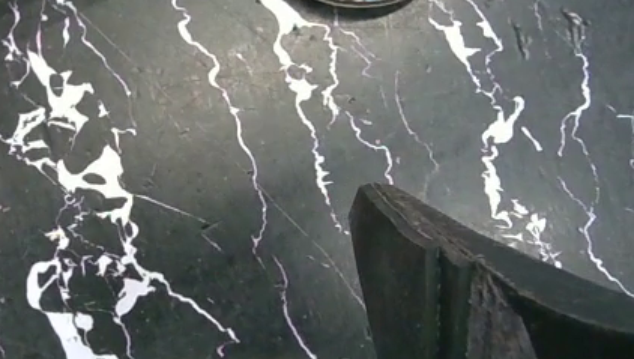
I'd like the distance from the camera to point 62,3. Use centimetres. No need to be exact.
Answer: 26 cm
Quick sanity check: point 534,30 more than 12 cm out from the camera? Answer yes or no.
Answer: yes
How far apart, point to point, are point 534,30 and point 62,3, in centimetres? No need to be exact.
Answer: 19 cm
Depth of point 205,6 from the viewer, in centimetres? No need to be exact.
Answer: 26 cm
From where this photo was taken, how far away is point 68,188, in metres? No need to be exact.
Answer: 0.26 m
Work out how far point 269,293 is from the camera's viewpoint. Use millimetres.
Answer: 271 mm
